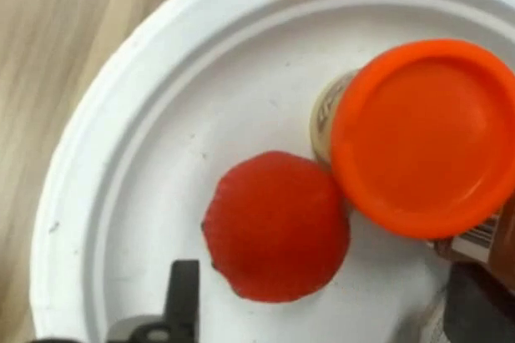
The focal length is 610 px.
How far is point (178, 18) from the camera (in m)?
0.176
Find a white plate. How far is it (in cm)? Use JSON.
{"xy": [205, 88], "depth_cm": 19.5}
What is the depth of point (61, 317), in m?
0.192
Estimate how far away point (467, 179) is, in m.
0.158
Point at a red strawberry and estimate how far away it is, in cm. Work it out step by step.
Pixel: (275, 218)
Edges: (248, 159), (304, 295)
Size in pixels = sqrt((304 - 248)^2 + (295 - 159)^2) = 147 px
True size: about 4.4 cm
Distance = focal length * true size / size in pixels = 610 * 4.4 / 147 = 18.3 cm
